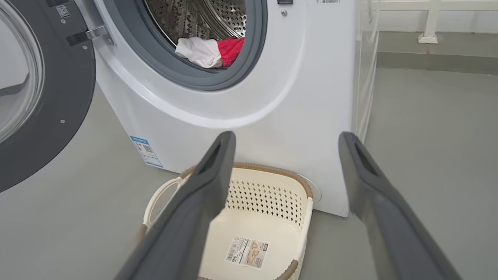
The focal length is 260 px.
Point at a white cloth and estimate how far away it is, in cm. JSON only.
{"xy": [199, 50], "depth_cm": 56.8}
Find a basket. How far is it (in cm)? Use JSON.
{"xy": [256, 241], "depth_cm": 57.6}
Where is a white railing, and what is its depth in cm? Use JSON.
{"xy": [433, 5], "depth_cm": 109.8}
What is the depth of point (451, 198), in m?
0.60
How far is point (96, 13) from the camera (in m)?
0.52
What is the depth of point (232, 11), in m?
0.80
